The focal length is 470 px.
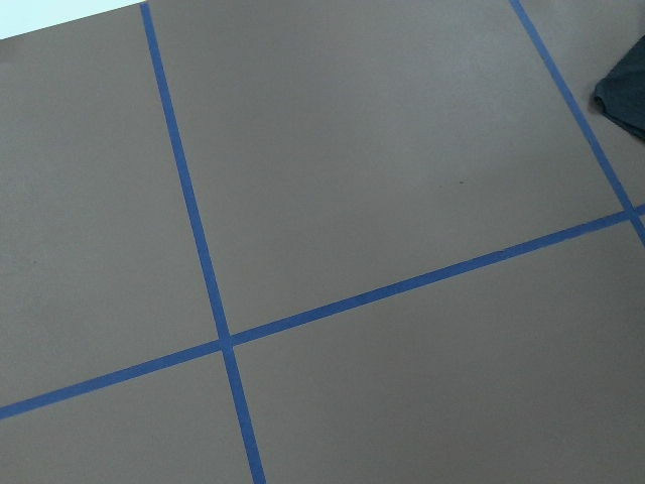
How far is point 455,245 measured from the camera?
44.4 centimetres

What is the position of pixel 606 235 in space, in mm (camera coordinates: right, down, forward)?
(269, -9, 444)

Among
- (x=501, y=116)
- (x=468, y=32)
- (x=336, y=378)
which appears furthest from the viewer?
(x=468, y=32)

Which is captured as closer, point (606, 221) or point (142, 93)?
point (606, 221)

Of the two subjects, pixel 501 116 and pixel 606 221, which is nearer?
pixel 606 221

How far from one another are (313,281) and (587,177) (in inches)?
11.35

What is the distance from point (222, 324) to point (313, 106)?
0.241 metres

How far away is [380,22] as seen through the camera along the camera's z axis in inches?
20.53

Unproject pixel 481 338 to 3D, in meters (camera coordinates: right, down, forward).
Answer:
(0.141, 0.083, 0.418)

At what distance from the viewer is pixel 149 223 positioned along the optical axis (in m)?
0.455

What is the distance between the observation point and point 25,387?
0.410m

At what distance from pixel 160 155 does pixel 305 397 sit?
0.277 meters

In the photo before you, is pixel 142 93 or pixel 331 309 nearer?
pixel 331 309

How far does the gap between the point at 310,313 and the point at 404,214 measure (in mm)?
131

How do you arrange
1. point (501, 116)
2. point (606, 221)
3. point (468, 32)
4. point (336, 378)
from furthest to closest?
point (468, 32) > point (501, 116) > point (606, 221) > point (336, 378)

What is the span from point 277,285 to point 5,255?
0.863 ft

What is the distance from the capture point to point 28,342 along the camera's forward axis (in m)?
0.422

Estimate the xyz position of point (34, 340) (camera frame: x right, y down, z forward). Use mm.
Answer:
(-261, 86, 423)

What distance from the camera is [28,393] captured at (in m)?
0.409

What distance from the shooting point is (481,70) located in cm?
50.1

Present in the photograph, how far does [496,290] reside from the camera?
0.430m

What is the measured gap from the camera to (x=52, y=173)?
472 millimetres

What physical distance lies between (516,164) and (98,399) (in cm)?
44.8
